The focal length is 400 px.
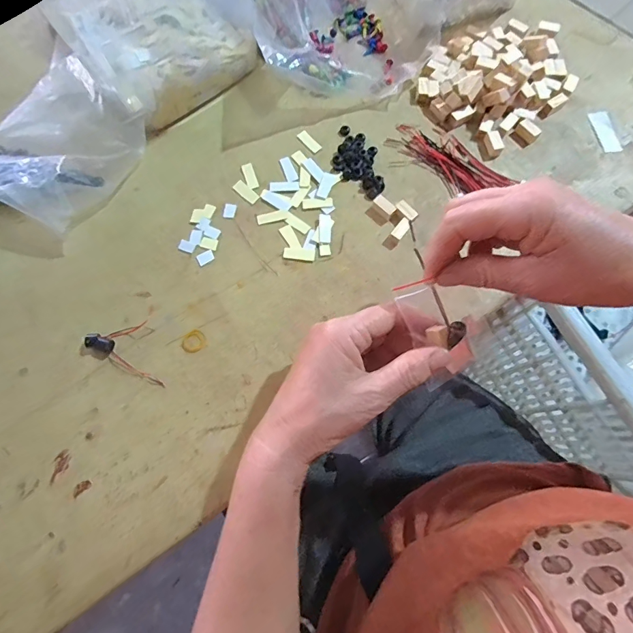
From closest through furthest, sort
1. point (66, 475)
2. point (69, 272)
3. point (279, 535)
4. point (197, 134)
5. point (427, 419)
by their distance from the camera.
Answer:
point (279, 535)
point (66, 475)
point (69, 272)
point (197, 134)
point (427, 419)

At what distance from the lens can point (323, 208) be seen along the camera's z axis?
0.368 metres

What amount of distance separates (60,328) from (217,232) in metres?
0.159

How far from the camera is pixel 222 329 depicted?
334 millimetres

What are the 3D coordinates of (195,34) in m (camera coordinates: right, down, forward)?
(-0.127, -0.296, 0.412)

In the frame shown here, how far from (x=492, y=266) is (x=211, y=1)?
0.429 metres

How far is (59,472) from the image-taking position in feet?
0.992

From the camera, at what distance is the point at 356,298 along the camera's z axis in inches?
13.51

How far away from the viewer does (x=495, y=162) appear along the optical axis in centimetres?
38.5

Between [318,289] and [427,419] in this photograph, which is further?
[427,419]

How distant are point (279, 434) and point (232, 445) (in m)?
0.082

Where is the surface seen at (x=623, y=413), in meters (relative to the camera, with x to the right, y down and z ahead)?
(0.323, 0.102, 0.428)

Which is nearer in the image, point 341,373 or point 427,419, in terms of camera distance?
point 341,373

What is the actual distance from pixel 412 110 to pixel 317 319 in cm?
24.0

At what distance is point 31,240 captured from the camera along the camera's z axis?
362 mm

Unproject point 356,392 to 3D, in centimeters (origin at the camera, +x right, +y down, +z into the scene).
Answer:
(2.4, 4.6, 24.3)

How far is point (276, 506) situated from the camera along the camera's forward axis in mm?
239

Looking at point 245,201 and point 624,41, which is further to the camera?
point 624,41

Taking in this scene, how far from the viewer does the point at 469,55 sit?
411mm

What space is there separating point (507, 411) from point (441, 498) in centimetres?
18.8

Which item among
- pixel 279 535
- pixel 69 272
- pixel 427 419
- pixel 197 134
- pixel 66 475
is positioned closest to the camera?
pixel 279 535

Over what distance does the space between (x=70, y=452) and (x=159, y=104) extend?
31.9 centimetres

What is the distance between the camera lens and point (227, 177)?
38.1cm
